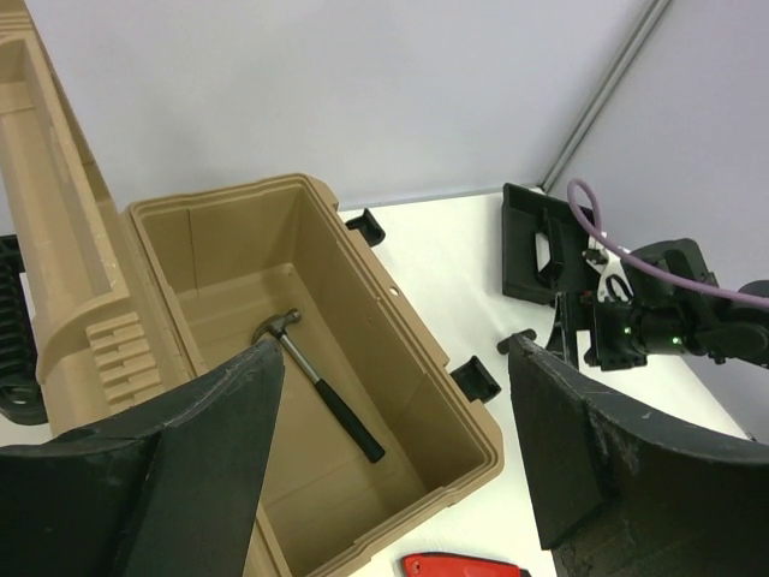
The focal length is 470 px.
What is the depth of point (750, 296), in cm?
42.3
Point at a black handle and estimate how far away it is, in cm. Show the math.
Location: (349, 420)
Opposite edges: (316, 382), (380, 459)
Apparent size = √((380 − 316)² + (459 − 382)²) = 100 px
Real size ≈ 12.8 cm
Depth = focal length × real size / apparent size = 470 × 12.8 / 100 = 60.2 cm
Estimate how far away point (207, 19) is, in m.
0.542
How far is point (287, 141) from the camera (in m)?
0.722
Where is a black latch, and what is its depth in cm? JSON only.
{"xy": [364, 222], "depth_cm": 64.4}
